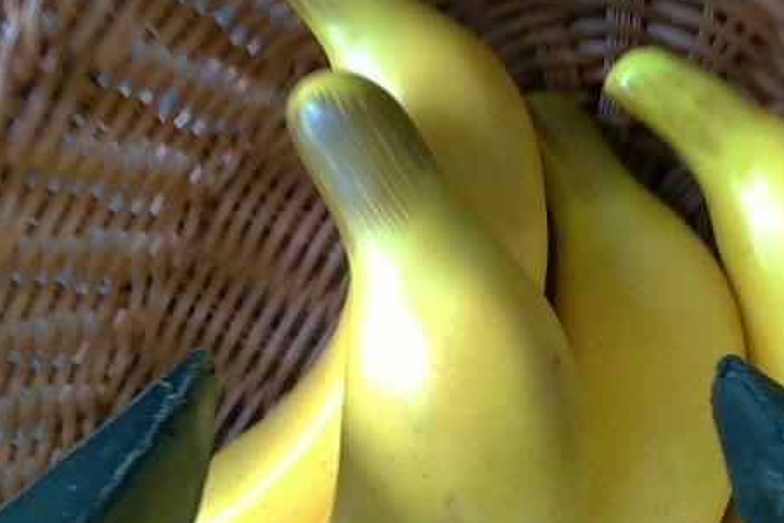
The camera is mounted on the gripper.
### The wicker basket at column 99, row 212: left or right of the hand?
left

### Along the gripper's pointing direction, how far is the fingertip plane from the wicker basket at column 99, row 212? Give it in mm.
Looks like 60 mm.

